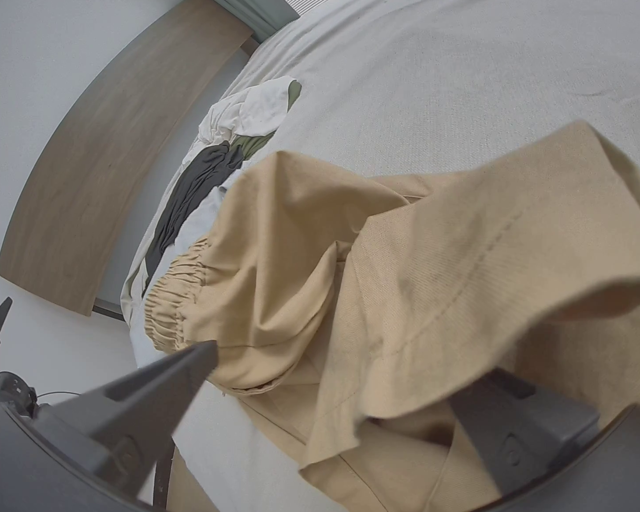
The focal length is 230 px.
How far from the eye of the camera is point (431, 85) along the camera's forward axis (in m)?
0.170

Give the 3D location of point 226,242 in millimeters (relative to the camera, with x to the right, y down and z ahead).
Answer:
(-52, -7, 121)

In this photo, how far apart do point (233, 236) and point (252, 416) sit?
0.148 meters

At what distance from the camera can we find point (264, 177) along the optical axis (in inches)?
4.70

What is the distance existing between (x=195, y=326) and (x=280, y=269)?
52 mm

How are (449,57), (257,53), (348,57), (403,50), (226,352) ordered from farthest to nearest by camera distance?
(257,53), (348,57), (403,50), (449,57), (226,352)

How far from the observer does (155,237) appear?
0.441 meters

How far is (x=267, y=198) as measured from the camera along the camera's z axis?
0.117 meters

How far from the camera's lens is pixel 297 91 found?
13.49 inches

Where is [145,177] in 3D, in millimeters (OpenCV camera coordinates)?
(-636, -269, 671)

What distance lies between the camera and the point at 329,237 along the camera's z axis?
145mm

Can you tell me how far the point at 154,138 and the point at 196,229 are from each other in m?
0.659

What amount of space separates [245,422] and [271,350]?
0.128 meters

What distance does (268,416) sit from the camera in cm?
15.3

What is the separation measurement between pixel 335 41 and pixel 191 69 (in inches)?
30.56

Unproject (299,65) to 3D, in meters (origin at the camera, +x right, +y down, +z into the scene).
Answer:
(-0.045, -0.404, 0.389)

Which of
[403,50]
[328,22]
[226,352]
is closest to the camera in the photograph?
[226,352]

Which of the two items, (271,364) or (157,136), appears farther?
(157,136)

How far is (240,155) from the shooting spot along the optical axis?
36.5 cm

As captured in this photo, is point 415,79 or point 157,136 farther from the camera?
point 157,136

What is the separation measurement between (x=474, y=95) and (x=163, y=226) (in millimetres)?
534

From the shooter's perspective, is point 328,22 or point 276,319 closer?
point 276,319

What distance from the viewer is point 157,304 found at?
110 mm
